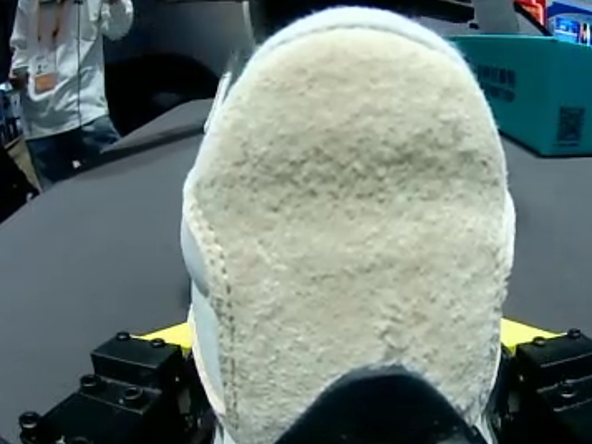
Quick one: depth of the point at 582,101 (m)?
0.286
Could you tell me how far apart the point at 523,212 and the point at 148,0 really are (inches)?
113.1
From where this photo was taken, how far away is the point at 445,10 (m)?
0.129
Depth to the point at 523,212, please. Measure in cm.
22.6
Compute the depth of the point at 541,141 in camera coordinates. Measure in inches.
12.8
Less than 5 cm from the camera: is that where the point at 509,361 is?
No
